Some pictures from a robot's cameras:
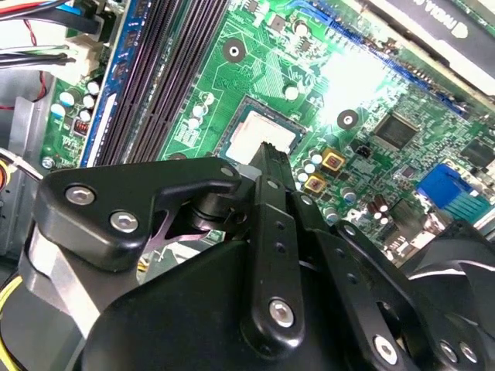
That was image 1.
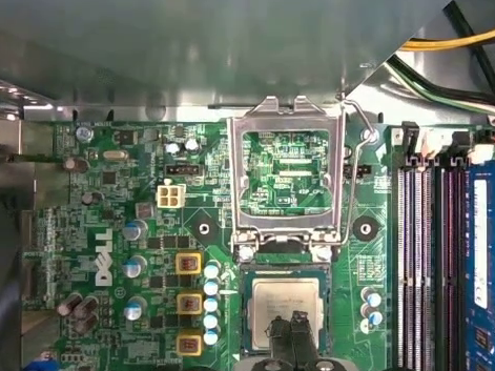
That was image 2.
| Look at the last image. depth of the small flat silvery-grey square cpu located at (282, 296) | 18.9 centimetres |
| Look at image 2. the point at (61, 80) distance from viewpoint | 15.1 centimetres |
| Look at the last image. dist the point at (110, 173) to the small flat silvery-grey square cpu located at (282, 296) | 9.8 centimetres |
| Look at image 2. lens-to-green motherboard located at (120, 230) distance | 19.7 centimetres |
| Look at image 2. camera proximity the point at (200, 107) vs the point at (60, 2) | the point at (60, 2) |
